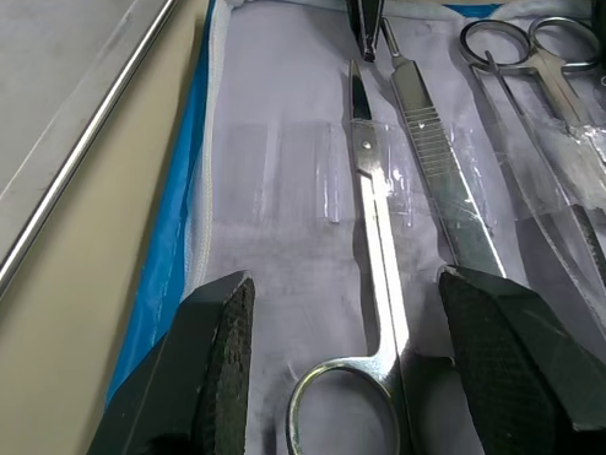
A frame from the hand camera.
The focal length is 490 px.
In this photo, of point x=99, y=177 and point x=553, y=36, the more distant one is point x=553, y=36.
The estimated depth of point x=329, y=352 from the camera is 0.096 meters.
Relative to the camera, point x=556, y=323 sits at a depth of 0.069 meters.
